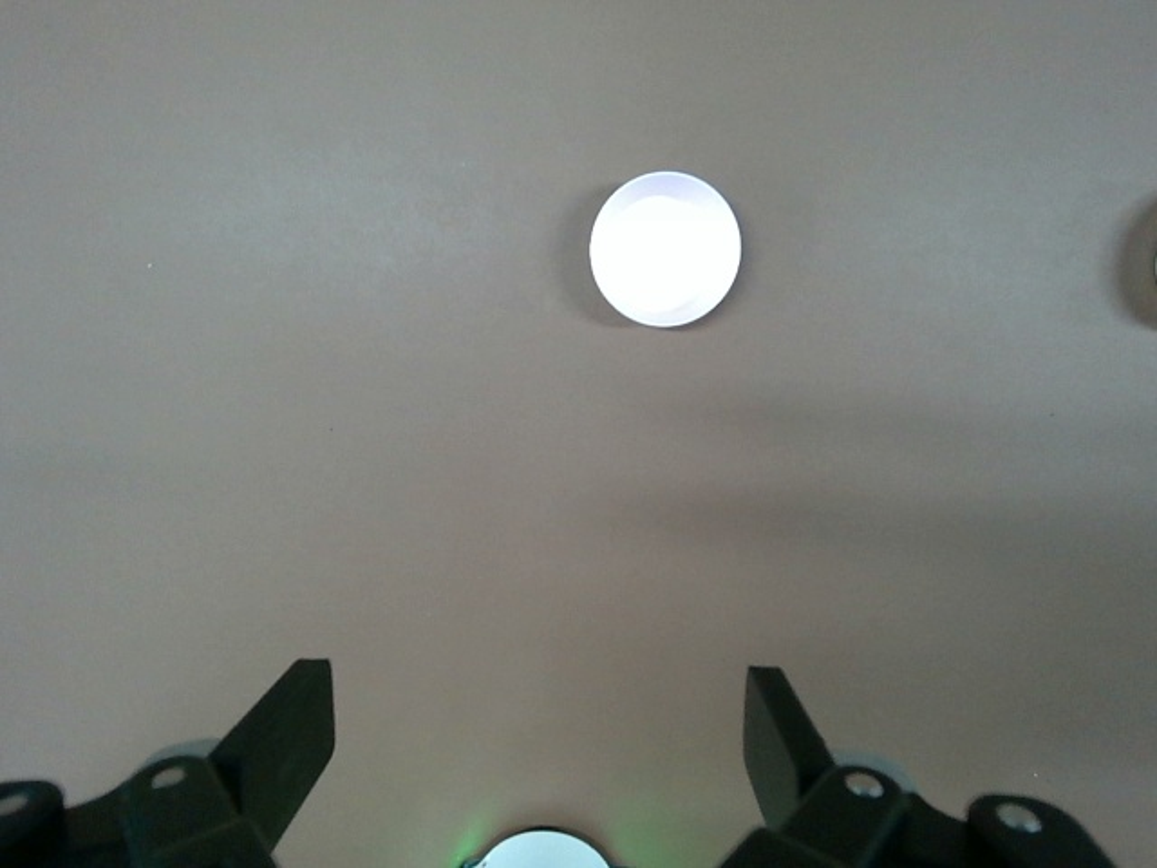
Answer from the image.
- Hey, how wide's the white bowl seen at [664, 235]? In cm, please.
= 12.3
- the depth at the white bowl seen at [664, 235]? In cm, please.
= 59.3
